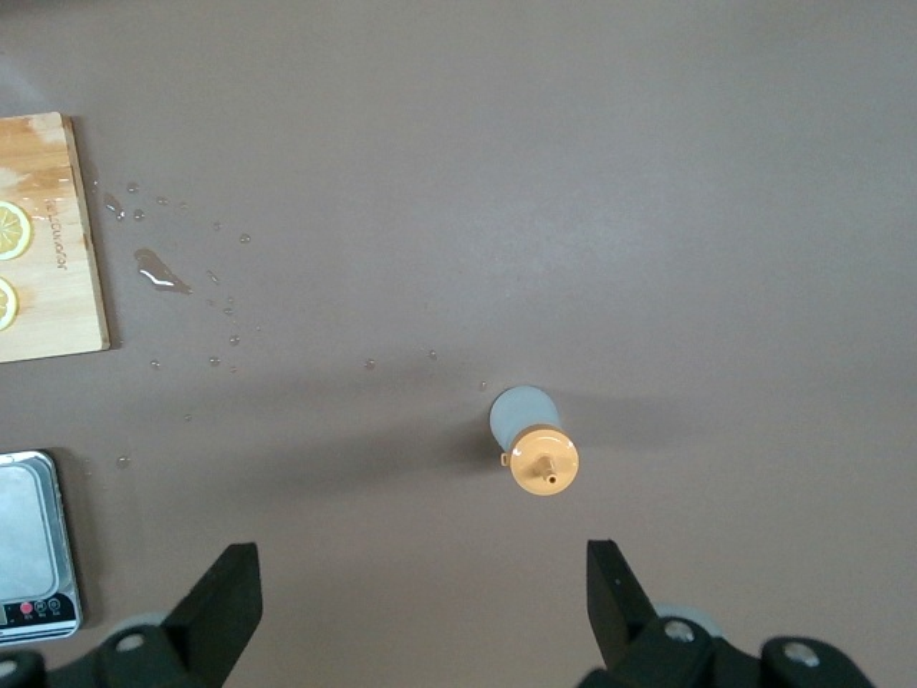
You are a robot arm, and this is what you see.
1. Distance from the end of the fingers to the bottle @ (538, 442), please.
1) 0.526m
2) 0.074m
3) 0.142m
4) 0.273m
4
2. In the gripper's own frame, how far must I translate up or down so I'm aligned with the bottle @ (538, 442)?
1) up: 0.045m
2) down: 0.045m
2
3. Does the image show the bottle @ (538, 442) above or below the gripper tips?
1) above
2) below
1
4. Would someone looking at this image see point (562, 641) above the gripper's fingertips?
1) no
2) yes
1
